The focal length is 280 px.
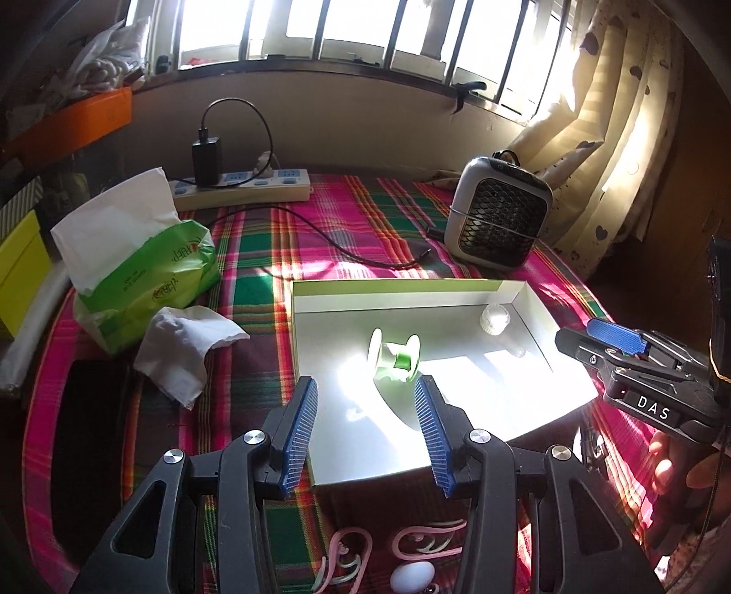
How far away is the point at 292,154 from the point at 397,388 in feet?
1.581

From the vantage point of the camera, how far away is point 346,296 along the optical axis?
0.755ft

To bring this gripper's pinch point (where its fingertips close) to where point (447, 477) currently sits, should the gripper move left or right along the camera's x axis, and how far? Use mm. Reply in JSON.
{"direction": "right", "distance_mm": 24}

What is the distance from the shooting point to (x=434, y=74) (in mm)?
425

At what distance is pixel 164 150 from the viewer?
37.2 centimetres

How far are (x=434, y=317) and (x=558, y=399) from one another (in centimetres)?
14.9

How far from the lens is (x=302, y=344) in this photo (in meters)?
0.212

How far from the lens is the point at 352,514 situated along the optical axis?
0.135m

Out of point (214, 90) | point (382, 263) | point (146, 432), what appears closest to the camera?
point (146, 432)

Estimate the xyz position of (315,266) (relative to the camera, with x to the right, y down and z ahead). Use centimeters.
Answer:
(-4.8, -4.4, 27.4)

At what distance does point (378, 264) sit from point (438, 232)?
12.5 cm

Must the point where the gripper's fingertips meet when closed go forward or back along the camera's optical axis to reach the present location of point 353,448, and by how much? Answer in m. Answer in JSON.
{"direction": "forward", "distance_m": 0.033}

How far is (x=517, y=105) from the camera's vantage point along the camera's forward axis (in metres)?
0.488

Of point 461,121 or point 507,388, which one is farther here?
point 461,121

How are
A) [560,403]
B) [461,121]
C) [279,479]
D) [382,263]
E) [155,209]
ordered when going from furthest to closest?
[461,121] > [382,263] > [560,403] > [155,209] > [279,479]

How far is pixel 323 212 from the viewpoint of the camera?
36.5cm

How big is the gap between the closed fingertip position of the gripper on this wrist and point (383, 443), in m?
0.065

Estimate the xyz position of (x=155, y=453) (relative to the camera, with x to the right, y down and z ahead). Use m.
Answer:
(-0.138, 0.094, 0.129)

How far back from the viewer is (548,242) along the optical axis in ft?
2.212

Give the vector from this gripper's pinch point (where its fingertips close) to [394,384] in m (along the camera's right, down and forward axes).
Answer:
(0.022, 0.019, 0.070)

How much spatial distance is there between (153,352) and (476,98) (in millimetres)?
712

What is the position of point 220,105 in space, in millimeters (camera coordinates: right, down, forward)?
(-262, -374, 362)

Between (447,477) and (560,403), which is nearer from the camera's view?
(447,477)

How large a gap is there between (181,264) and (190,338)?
0.079m

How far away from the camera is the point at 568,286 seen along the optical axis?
1.194 feet

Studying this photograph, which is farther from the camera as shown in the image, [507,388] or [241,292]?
[241,292]

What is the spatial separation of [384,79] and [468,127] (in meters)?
0.223
